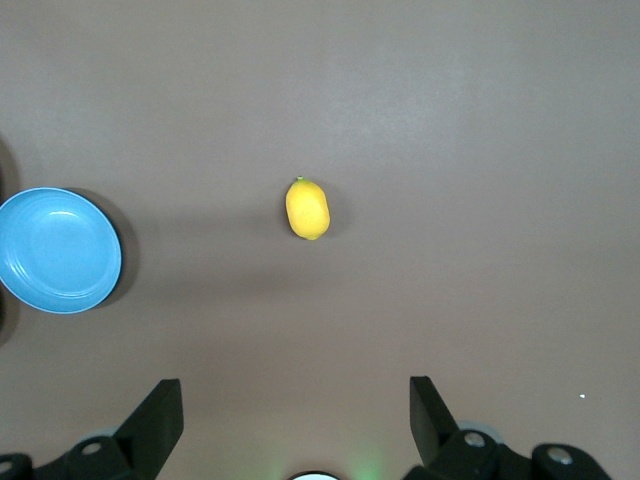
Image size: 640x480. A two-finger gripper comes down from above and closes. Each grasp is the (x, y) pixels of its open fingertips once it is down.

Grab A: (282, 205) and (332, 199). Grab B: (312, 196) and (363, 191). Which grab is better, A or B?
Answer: A

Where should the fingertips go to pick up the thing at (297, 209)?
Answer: [[281, 210], [335, 205]]

